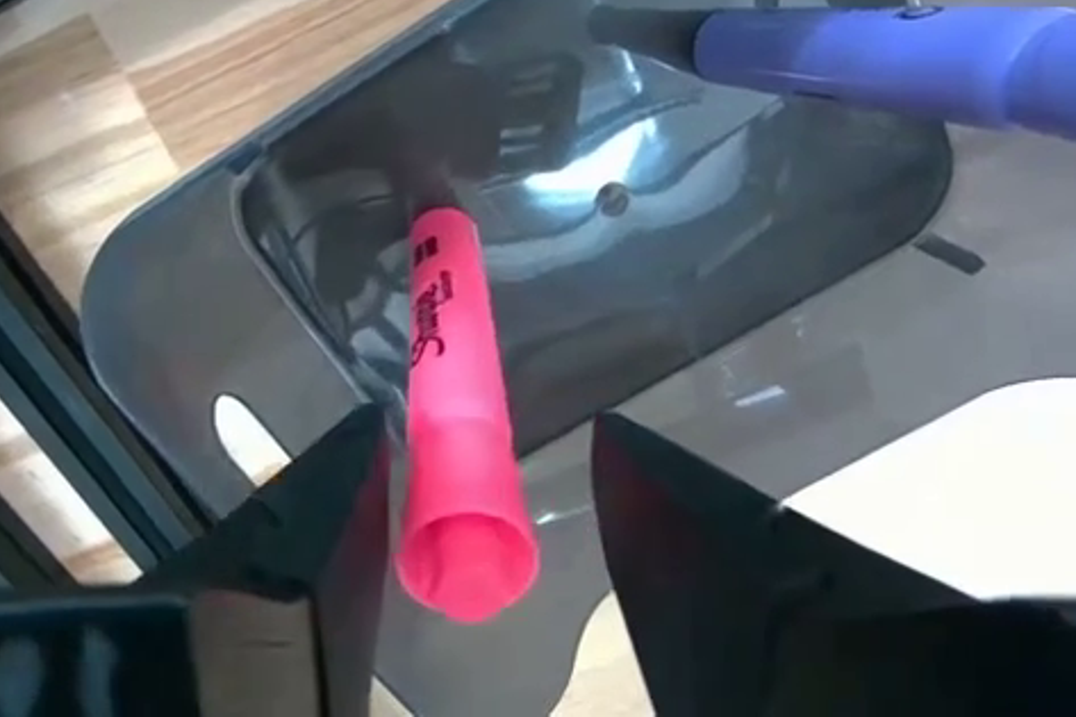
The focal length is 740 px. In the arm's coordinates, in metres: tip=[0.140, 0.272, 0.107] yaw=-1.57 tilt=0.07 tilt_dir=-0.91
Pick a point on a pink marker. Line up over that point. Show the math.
Pink marker: pixel (469, 547)
Spot straight below the gripper: (502, 442)
Offset right in the image ≈ -0.006 m
Offset up in the image ≈ -0.004 m
Image right, in the arm's axes = (cos(yaw), sin(yaw)) = (cos(-1.57), sin(-1.57)) = (0.001, -1.000)
Image up, in the arm's axes = (-sin(yaw), cos(yaw)) = (1.000, 0.001)
Move = offset right · image right + offset up · image up = -0.006 · (0.001, -1.000) + (-0.004) · (1.000, 0.001) = (-0.004, 0.006) m
Goal = tip + move = (0.140, 0.272) + (-0.004, 0.006) = (0.136, 0.278) m
Length of the move = √((-0.004)² + 0.006²) = 0.007 m
Lined up before the move (within 0.02 m)? 0.007 < 0.02, so yes
